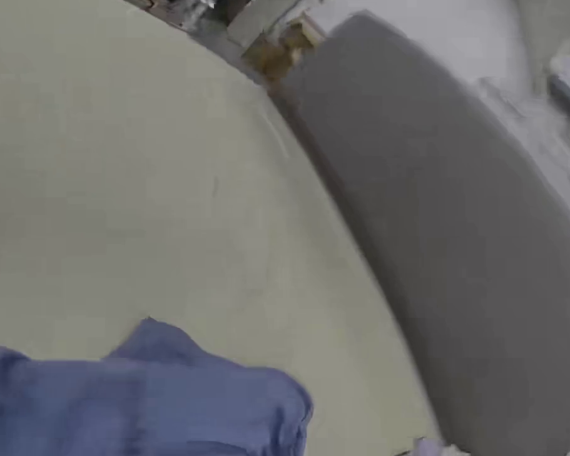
The z-distance from the camera to pixel (379, 255) is eight hundred seventy-two millimetres.
The depth of pixel (557, 245) is six hundred twenty-two millimetres.
Measured from the camera, pixel (91, 281) is two hundred sixty-three millimetres away.
The estimated depth of pixel (273, 292) from the camera is four hundred sixty-three millimetres.
Measured from the camera, pixel (179, 184) sits behind pixel (343, 443) by eighty-seven millimetres.
